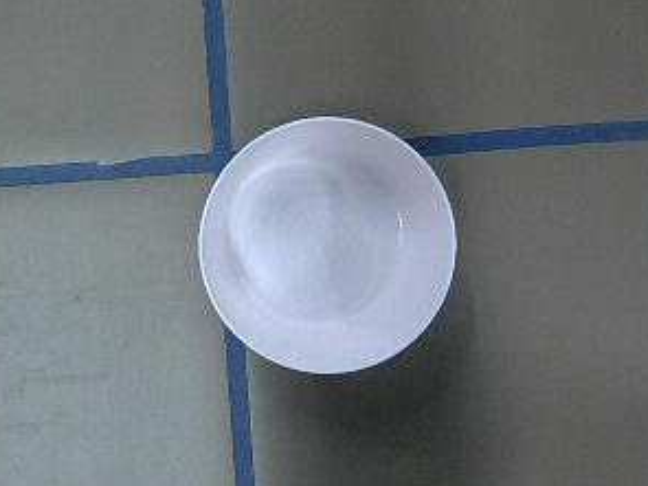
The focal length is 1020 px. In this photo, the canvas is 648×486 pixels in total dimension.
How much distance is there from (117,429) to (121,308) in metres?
0.062

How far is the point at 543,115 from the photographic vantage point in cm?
53.0

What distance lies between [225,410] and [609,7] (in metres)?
0.281

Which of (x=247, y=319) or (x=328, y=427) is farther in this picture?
(x=328, y=427)

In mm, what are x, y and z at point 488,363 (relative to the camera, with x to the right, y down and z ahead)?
(82, 61, 539)

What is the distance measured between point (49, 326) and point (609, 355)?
0.285 meters

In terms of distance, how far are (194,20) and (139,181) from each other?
0.086 meters

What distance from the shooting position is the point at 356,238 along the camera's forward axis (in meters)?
0.523

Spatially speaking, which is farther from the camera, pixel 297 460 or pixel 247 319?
pixel 297 460

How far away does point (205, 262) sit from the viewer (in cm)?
47.9

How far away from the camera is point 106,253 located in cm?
51.4

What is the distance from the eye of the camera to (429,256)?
50.1cm

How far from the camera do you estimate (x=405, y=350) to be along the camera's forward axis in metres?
0.534

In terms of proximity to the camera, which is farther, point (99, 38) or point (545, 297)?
point (545, 297)

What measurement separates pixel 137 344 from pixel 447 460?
0.168m

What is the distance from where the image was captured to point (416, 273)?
0.508 metres

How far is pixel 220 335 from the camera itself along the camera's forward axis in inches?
20.63

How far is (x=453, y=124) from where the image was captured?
526 millimetres

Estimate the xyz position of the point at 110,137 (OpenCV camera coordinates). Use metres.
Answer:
(-0.108, -0.053, 0.509)

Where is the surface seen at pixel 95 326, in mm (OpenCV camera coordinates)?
(-117, 43, 517)

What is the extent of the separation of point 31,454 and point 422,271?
0.220 metres
